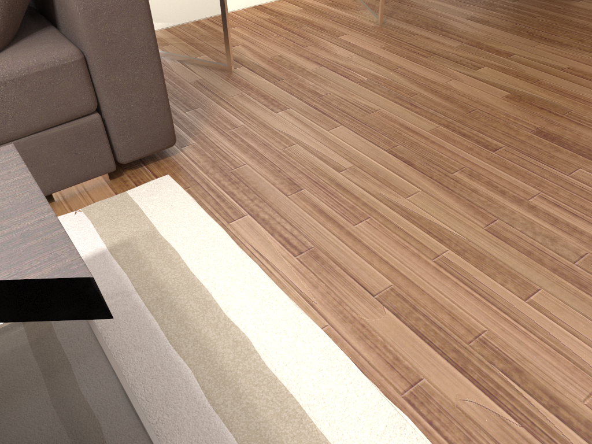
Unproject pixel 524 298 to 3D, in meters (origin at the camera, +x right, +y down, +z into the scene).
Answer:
(0.69, 0.23, 1.54)

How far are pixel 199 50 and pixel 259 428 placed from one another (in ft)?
7.34

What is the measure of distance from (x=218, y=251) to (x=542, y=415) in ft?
3.43

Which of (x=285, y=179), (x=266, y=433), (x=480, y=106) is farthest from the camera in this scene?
(x=480, y=106)

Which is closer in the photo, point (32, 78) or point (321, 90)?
point (32, 78)

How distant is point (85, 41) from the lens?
172 centimetres

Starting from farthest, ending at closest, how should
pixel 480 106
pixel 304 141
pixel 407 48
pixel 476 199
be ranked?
pixel 407 48 → pixel 480 106 → pixel 304 141 → pixel 476 199

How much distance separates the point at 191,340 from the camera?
56.6 inches

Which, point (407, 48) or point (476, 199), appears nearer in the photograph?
point (476, 199)

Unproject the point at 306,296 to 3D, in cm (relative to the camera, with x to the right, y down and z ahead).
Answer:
(3, 23, 156)

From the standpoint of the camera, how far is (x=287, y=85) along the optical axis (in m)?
2.69

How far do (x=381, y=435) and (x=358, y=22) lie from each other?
9.38 feet

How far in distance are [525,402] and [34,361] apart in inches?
45.4

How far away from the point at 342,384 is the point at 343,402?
0.16ft

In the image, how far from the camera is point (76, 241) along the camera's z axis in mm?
1781

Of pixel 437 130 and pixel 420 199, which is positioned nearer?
pixel 420 199

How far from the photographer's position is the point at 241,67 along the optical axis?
9.45 ft

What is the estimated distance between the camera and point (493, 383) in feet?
4.33

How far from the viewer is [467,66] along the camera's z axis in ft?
9.24

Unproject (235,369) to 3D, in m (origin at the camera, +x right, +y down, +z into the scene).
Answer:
(-0.16, 0.39, 1.36)

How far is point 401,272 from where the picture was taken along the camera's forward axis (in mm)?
1631

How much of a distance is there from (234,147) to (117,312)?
0.96 m

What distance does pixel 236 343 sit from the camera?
143 centimetres
